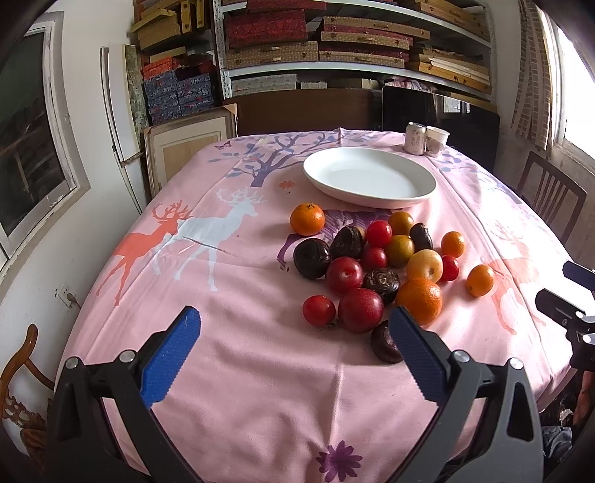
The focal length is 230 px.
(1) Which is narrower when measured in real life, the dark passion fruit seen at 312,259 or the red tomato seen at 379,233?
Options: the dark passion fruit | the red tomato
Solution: the red tomato
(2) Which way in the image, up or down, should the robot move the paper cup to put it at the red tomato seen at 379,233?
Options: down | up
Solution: down
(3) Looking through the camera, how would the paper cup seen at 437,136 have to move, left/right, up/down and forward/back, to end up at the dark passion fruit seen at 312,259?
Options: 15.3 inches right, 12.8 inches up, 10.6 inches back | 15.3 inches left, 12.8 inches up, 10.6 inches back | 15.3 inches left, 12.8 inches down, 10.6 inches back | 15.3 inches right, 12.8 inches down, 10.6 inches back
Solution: 15.3 inches left, 12.8 inches down, 10.6 inches back
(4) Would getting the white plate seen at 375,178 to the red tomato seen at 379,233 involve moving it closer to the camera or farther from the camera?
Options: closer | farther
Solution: closer
